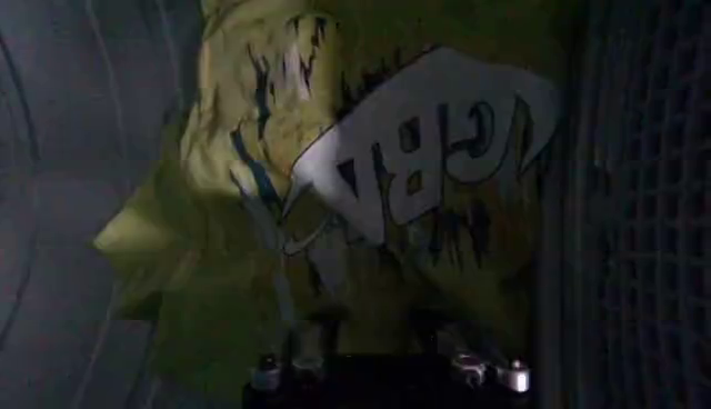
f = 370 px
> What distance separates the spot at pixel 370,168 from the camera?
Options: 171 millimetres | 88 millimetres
171 millimetres
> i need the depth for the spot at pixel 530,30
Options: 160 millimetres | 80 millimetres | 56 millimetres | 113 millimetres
160 millimetres
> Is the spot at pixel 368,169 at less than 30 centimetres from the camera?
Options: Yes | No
Yes
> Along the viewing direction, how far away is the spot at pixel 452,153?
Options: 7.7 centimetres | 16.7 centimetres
16.7 centimetres
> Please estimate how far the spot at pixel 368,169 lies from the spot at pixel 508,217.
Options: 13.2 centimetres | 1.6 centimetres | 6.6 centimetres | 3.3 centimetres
6.6 centimetres
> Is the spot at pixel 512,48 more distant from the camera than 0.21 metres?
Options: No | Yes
No
